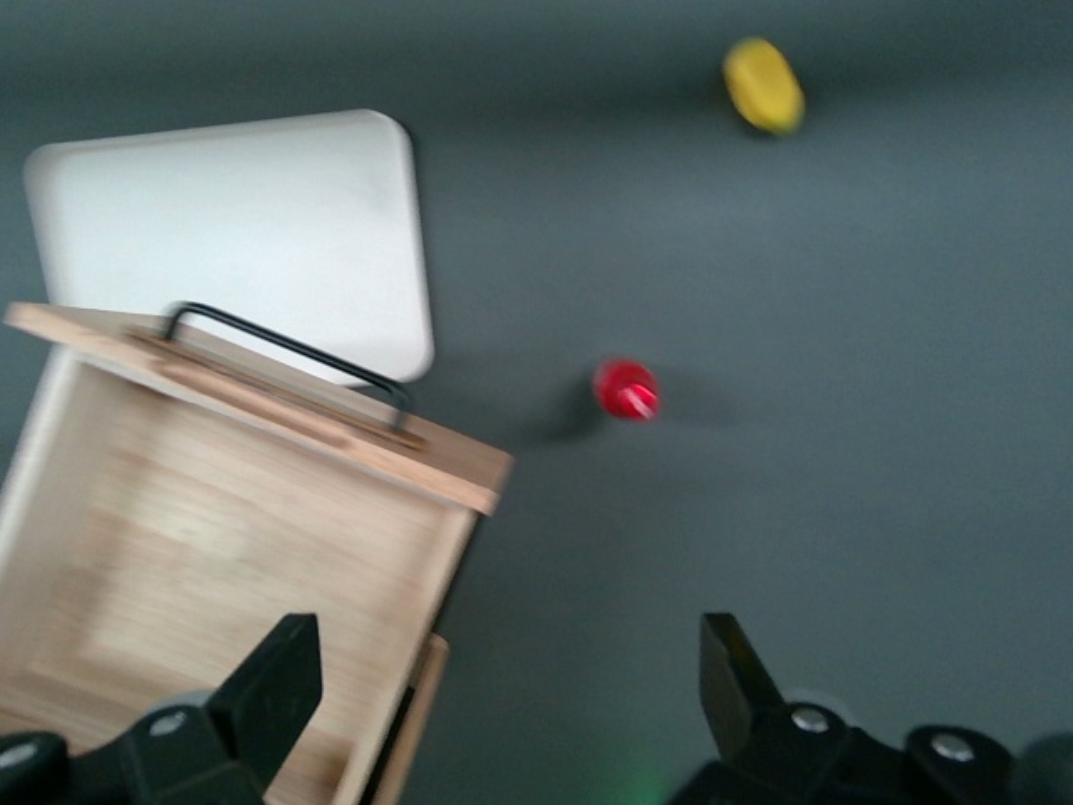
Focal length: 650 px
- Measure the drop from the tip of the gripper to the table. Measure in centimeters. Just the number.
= 53.2
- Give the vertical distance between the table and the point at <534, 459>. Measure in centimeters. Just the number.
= 0.0
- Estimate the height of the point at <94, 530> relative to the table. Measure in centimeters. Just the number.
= 31.3
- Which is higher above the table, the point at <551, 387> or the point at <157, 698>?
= point at <157, 698>
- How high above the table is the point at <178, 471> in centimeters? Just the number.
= 31.2
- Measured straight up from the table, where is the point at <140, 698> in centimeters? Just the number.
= 31.6
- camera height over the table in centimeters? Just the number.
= 68.0
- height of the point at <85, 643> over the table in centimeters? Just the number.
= 31.3
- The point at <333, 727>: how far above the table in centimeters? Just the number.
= 31.4
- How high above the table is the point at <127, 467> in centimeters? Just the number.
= 31.3
